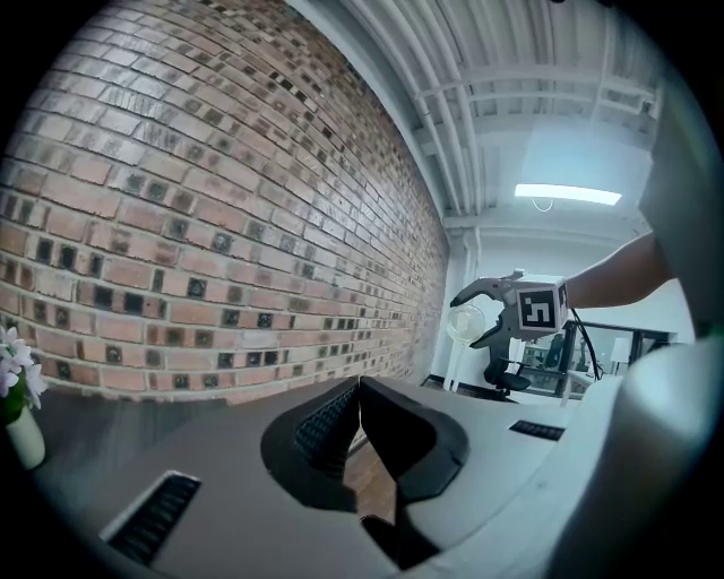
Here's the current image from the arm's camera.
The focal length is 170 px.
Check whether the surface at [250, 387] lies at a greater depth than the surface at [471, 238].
no
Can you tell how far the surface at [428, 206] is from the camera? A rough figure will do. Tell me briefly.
Roughly 160 centimetres.
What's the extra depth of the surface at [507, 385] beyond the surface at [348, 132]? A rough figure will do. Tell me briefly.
Around 105 centimetres deeper.
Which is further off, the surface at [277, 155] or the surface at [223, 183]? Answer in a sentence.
The surface at [277, 155] is further.
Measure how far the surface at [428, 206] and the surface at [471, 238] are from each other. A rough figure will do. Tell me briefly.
Estimated: 109 centimetres.
